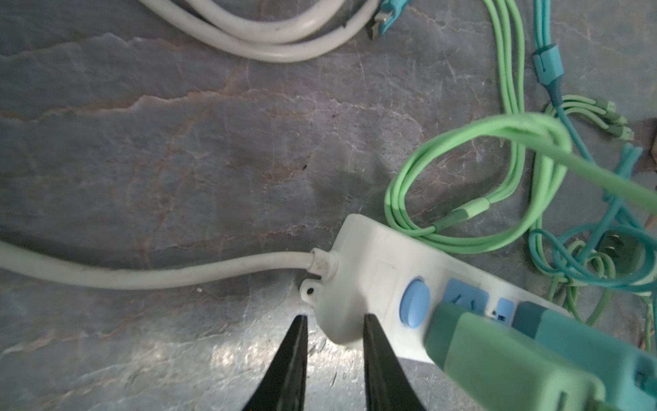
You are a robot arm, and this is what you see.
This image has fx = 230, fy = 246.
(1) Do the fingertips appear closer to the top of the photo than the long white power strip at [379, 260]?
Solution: No
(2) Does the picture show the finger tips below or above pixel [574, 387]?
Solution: Above
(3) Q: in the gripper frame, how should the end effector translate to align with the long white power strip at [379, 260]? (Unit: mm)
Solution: Right by 21mm, up by 23mm
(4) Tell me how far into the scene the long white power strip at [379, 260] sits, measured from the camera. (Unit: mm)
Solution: 96mm
